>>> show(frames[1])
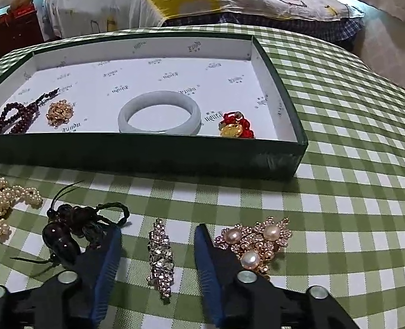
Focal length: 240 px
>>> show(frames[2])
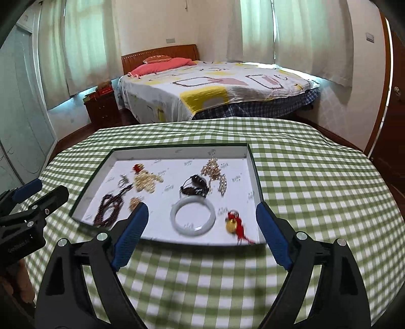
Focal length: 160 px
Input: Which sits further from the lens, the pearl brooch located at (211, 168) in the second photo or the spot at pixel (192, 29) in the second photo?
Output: The spot at pixel (192, 29) in the second photo
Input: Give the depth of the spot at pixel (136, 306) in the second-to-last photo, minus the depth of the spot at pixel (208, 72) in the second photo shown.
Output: -94.5 centimetres
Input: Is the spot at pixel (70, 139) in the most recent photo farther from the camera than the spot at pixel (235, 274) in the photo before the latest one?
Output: Yes
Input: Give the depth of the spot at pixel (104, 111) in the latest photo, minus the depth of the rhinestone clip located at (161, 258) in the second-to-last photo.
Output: 163.7 centimetres
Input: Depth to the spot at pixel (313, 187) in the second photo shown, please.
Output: 24.9 centimetres
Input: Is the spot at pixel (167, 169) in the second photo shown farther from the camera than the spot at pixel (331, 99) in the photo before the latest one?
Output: Yes
